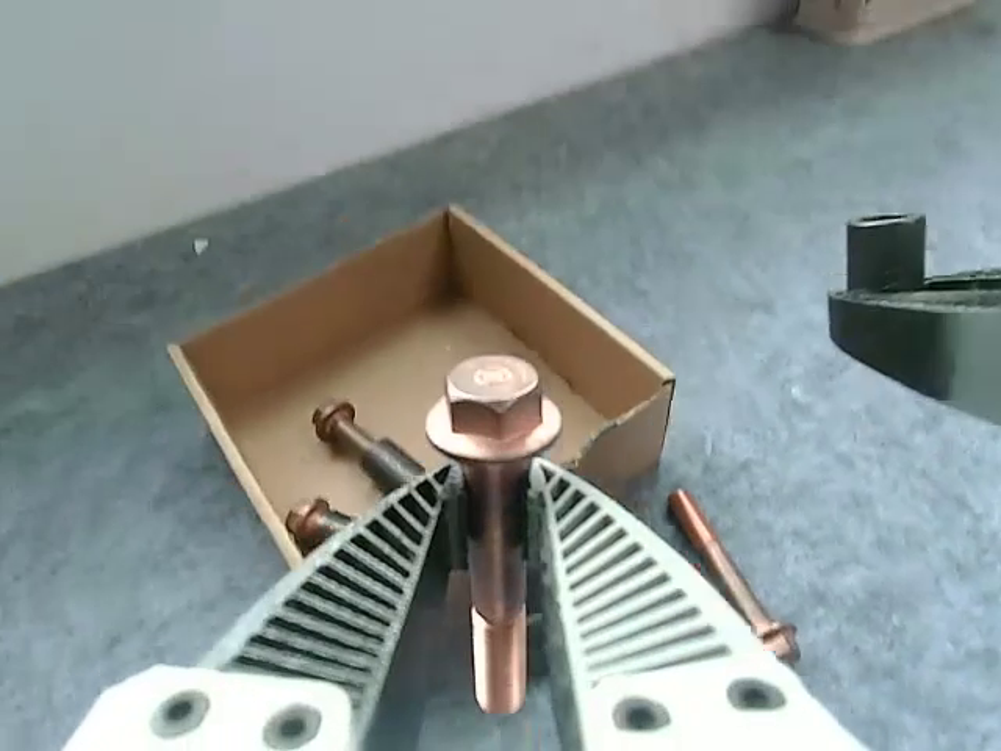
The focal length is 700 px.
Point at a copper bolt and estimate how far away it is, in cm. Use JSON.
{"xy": [776, 634], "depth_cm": 24.1}
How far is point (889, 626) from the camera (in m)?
0.254
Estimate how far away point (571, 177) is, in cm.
45.6
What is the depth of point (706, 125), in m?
0.486
